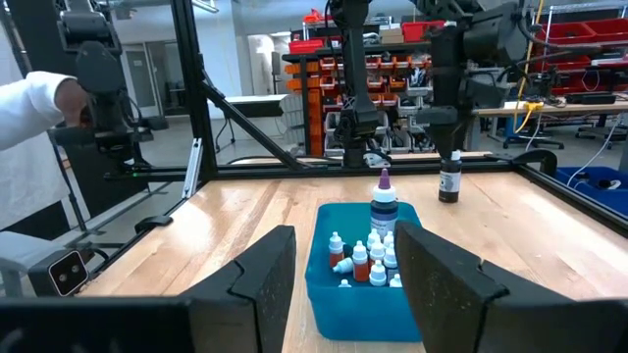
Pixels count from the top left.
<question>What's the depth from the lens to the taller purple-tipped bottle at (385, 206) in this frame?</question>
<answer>15.4 in.</answer>
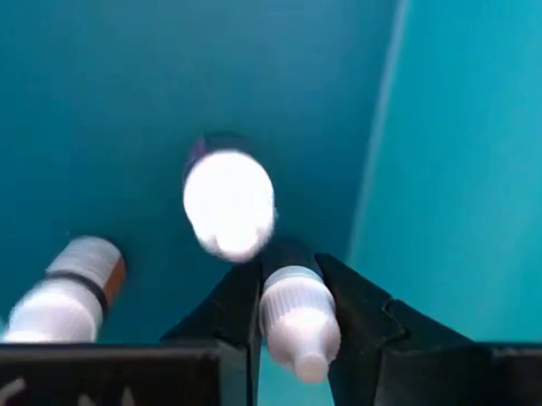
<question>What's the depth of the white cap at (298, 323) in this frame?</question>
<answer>2.6 in.</answer>
